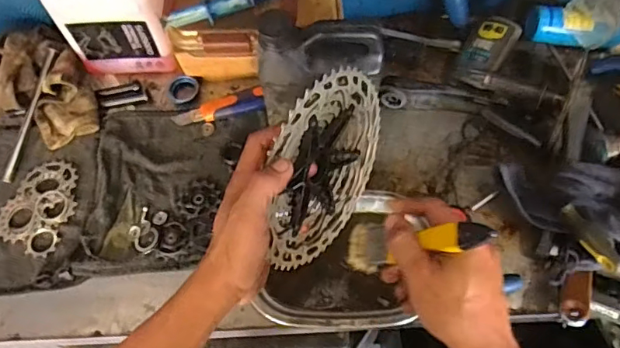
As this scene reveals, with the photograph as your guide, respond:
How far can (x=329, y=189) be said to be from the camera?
535 mm

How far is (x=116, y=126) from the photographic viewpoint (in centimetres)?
67.1

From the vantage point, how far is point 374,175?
25.65 inches

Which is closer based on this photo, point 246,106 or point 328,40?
point 328,40

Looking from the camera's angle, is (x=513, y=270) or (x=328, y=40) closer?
(x=328, y=40)

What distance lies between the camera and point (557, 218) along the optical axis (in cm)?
55.7

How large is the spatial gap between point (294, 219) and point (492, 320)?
20.1 centimetres

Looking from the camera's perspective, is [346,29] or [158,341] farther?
[346,29]

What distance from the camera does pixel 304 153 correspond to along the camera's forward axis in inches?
18.85

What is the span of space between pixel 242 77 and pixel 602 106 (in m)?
0.470

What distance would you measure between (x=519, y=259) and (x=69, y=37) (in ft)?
1.944

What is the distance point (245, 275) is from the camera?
406 mm

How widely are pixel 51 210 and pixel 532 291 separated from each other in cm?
56.2

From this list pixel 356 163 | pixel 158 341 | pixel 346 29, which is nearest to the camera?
pixel 158 341

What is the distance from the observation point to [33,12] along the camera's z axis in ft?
2.240

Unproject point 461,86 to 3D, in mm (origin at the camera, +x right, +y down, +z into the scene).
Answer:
(194, -111, 659)

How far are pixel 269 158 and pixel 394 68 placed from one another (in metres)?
0.340

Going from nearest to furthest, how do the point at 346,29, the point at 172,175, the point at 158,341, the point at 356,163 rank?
1. the point at 158,341
2. the point at 346,29
3. the point at 356,163
4. the point at 172,175

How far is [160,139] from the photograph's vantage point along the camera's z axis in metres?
0.663

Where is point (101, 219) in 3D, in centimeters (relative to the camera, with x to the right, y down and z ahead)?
(-24.5, 5.3, 61.7)

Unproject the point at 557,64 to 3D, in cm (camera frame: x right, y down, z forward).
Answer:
(32.8, -14.6, 68.4)

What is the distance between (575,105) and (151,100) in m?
0.519

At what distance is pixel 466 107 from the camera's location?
26.13 inches
